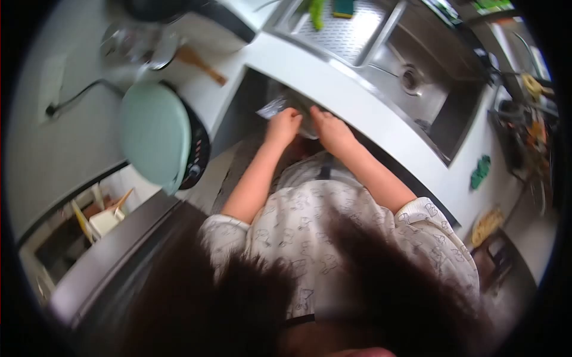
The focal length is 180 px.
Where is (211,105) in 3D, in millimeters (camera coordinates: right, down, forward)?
(-193, -164, 438)

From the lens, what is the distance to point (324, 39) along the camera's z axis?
43.8 centimetres

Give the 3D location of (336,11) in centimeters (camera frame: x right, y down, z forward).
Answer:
(15.9, -47.4, 38.5)

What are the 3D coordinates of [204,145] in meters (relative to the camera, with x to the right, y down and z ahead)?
(-0.205, -0.057, 0.440)

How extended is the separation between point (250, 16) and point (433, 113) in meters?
0.74

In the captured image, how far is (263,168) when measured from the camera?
0.38 meters

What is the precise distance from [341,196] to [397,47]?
617mm

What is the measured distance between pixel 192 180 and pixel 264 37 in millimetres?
436

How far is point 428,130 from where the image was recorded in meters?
0.51

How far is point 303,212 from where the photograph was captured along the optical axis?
278 millimetres

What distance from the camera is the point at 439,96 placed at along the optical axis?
1.667 ft

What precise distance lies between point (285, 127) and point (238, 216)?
21.6cm

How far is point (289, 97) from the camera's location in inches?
19.16

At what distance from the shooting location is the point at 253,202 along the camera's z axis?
1.201 feet

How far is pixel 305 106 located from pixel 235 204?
325mm

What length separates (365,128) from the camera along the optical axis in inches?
16.68

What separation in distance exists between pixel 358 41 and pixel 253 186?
0.51 meters

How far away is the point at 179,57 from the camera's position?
40.0cm
